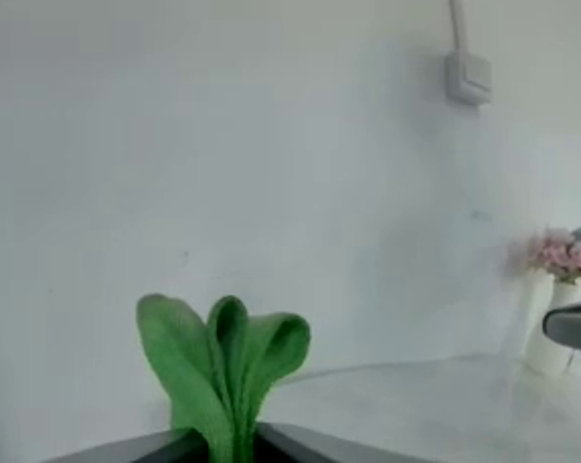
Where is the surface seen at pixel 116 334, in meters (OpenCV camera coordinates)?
(-0.297, 0.175, 0.449)

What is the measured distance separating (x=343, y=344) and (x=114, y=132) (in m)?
0.55

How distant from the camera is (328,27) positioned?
0.51m

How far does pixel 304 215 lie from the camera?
20.37 inches

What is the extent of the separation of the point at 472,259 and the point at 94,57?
80.3 cm

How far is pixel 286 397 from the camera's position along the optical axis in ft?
1.46

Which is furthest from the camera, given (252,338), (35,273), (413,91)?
(413,91)

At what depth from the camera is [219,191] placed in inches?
18.87

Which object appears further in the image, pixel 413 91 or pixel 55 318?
pixel 413 91

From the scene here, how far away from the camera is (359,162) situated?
53.5 cm

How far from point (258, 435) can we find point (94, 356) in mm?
511

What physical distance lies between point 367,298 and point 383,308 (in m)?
0.04

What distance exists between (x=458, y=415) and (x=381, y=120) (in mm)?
512

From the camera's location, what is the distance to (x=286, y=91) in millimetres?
495

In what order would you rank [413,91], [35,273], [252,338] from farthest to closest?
[413,91]
[35,273]
[252,338]

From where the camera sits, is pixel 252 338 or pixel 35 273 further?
pixel 35 273

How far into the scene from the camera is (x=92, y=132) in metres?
0.42

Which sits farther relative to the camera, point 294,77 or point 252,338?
point 294,77

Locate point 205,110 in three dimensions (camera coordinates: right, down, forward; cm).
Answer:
(-12.9, -19.7, 46.5)

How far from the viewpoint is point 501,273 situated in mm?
646

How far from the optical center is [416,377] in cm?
54.0

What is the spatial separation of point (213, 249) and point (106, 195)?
0.20 metres

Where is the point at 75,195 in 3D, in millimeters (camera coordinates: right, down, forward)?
(-341, -69, 420)
